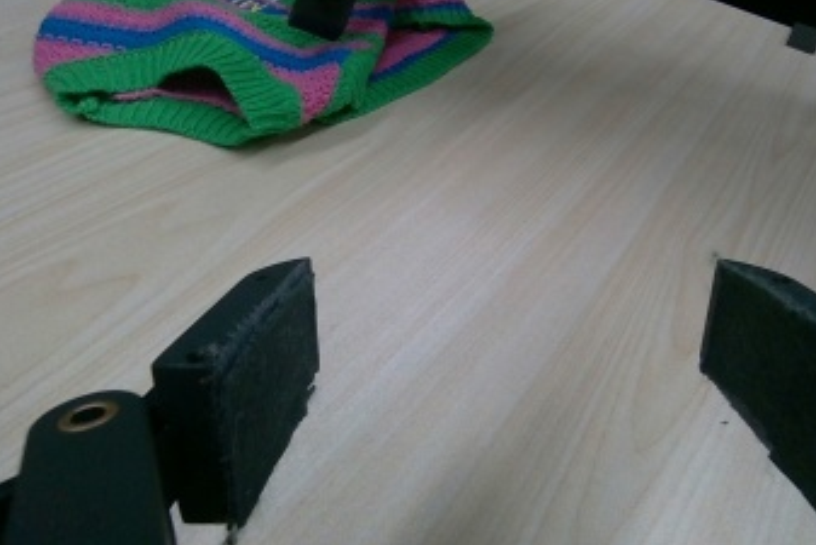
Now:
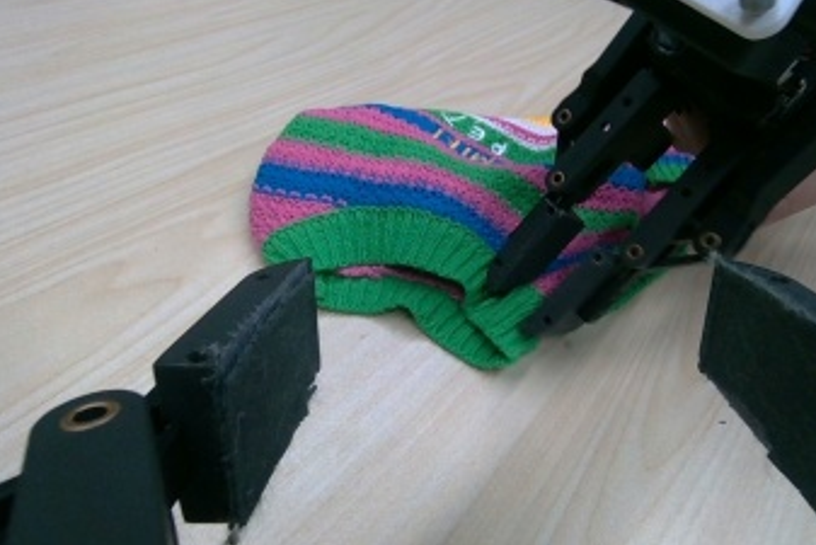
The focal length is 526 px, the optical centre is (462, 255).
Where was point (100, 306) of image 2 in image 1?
[50, 309]
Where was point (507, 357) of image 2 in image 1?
moved
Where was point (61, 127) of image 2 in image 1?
[3, 118]
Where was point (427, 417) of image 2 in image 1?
[404, 409]
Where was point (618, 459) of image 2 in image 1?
[607, 441]
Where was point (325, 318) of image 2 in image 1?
hidden
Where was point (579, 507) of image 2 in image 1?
[567, 495]
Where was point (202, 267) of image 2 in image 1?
[160, 262]
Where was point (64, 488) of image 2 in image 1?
on the gripper
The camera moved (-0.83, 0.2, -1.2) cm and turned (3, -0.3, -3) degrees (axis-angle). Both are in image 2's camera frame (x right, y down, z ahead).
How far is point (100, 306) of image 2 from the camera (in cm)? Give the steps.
Match in image 1: (50, 309)
Lens distortion: small
Without the rotation = (50, 309) rotated by (-3, 0.3, 3) degrees = (49, 315)
Disparity in x = 49 − 100 = -51 px
Pixels from centre = 49 − 462 = -413 px
Depth = (focal length × move right − pixels from centre × move ahead) ÷ disparity = (526 × (-0.83) − (-413) × (-1.2)) ÷ (-51) = (-436.58 − 495.6) ÷ (-51) = -932.18 ÷ (-51) = 18.3 cm
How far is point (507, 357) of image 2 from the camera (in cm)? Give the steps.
Match in image 1: it moved, so can't triangulate
Depth by eye ≈ 18.7 cm
